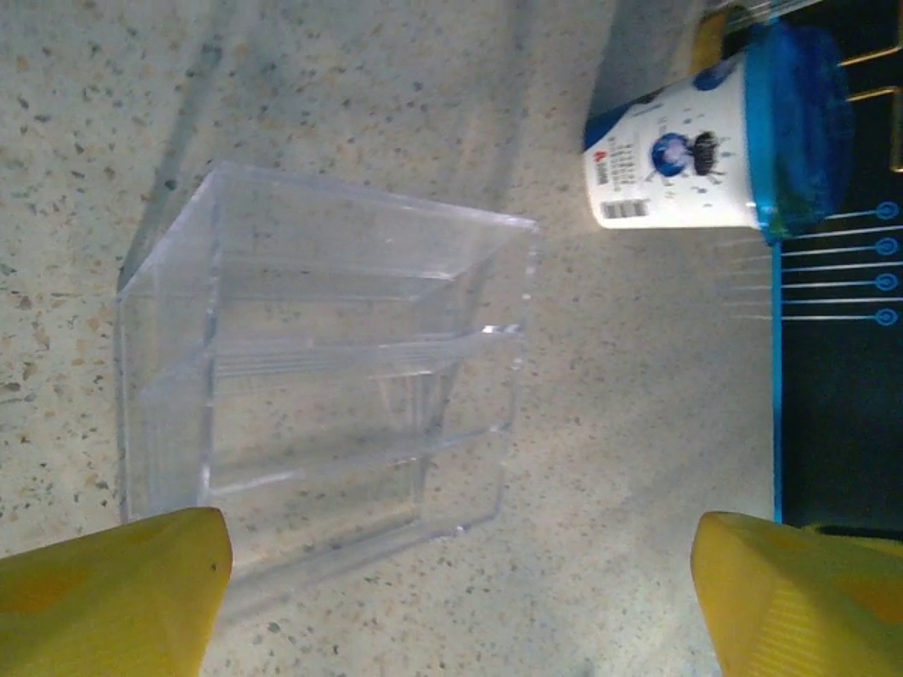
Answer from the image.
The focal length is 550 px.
How far apart are the jaw tips and the box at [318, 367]?
a. 2.5 cm b. 23.5 cm c. 5.3 cm d. 11.1 cm
=> d.
